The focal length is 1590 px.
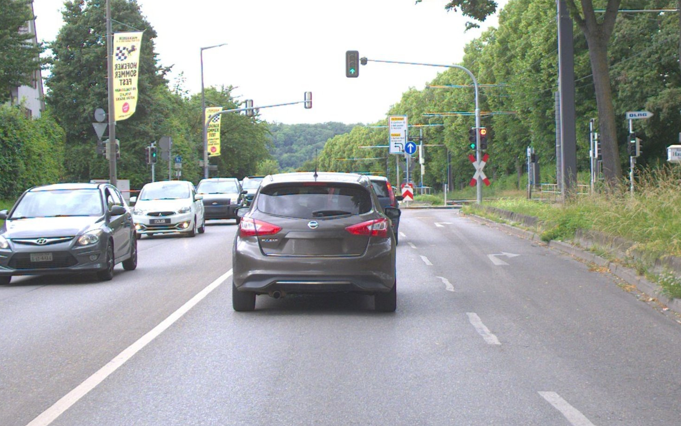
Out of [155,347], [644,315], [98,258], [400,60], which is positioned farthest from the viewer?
[400,60]

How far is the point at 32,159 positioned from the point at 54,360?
3997 centimetres

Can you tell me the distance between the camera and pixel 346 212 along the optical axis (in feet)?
54.0

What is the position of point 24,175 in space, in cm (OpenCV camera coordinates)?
(-1029, -121, 5198)

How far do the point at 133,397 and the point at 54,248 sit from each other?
1325 centimetres

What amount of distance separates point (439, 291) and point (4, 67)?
38121 millimetres

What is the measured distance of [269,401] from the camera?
10.5m

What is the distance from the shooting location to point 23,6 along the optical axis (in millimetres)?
57964

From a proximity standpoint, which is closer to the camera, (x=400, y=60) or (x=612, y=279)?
(x=612, y=279)

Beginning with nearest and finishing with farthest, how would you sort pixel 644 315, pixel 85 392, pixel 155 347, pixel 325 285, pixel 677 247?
1. pixel 85 392
2. pixel 155 347
3. pixel 325 285
4. pixel 644 315
5. pixel 677 247

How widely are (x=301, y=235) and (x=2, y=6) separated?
4323 centimetres

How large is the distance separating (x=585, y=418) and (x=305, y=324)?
243 inches

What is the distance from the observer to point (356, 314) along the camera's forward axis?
17.0m

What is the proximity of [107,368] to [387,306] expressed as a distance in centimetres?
493

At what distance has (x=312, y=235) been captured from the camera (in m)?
16.3

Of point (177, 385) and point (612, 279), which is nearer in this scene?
point (177, 385)

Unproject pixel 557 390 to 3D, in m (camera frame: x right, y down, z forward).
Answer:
(1.53, 1.24, 11.23)

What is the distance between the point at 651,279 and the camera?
21188 millimetres

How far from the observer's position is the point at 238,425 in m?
9.60

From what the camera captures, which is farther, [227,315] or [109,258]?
[109,258]

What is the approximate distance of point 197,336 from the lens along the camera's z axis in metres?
14.8

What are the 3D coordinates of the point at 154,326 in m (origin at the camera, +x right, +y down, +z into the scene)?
(-1.85, 1.11, 15.84)

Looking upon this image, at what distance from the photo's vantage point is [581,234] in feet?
111
